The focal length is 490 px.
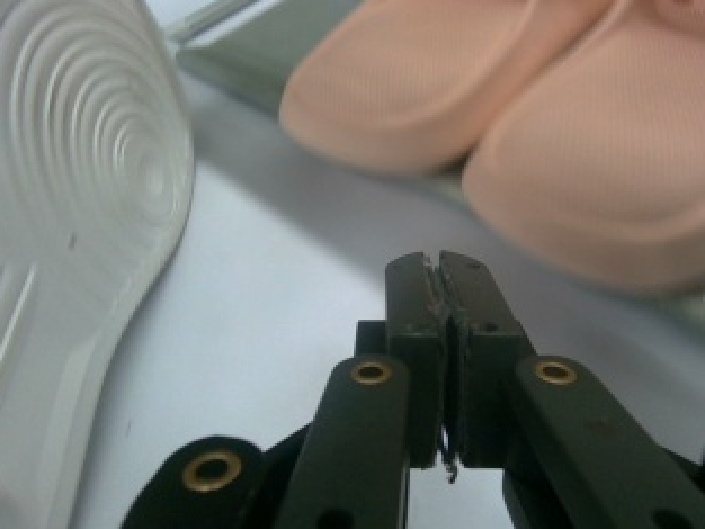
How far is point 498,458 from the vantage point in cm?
7.2

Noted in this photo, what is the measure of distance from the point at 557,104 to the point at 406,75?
0.196 ft

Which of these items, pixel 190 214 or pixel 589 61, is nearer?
pixel 589 61

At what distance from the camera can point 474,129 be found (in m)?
0.180

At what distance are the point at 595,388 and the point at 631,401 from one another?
90 mm

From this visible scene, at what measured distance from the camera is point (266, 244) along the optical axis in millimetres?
204

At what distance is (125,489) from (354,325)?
0.087 metres

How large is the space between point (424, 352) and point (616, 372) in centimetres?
9.6

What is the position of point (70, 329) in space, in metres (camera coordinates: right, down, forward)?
(-0.082, 0.019, 0.150)

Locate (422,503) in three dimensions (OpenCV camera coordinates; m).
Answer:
(0.019, 0.066, 0.133)

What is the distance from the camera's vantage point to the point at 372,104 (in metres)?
0.183

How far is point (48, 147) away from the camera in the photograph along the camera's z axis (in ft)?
0.488

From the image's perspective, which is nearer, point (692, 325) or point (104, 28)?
point (692, 325)

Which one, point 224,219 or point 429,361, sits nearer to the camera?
point 429,361

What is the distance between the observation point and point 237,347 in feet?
0.581

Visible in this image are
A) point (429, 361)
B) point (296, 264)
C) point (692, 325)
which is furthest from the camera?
point (296, 264)

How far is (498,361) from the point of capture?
7.3cm

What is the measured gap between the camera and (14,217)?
13.6 centimetres

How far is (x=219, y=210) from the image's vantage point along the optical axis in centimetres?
22.2

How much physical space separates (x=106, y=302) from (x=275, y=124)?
4.98 inches

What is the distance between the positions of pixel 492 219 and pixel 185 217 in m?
0.134

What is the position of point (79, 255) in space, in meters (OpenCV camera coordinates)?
(-0.083, -0.003, 0.157)

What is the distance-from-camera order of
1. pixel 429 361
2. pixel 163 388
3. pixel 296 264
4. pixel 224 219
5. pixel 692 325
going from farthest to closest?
pixel 224 219
pixel 296 264
pixel 163 388
pixel 692 325
pixel 429 361
